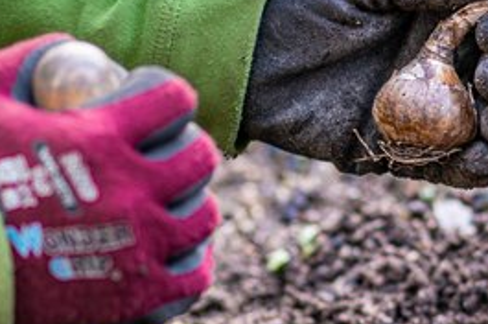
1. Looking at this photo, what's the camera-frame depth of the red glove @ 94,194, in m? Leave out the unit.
0.660
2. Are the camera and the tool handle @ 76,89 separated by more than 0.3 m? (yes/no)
yes
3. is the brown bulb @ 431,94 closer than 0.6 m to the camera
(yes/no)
no
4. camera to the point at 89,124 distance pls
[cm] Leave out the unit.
65.8
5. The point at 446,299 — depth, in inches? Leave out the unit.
35.3
